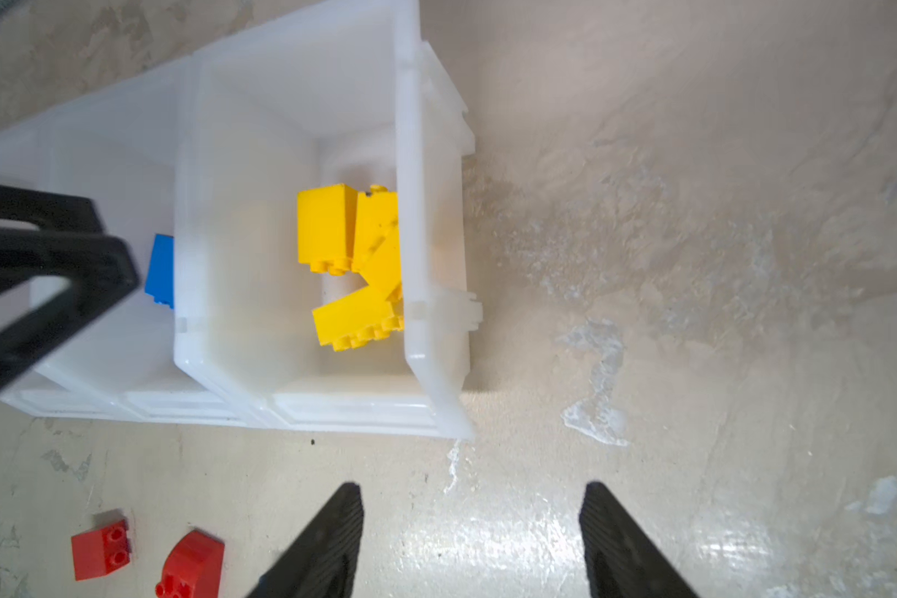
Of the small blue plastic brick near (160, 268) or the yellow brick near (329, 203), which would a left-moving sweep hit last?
the small blue plastic brick
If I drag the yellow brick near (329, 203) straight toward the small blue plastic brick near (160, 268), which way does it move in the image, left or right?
left
